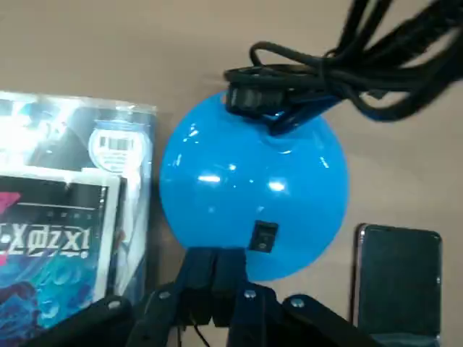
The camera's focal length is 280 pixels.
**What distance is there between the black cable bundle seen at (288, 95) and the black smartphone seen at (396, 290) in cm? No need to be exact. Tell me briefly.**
That's roughly 18cm.

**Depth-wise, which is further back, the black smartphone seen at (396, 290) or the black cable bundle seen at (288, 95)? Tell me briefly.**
The black smartphone sits farther back.

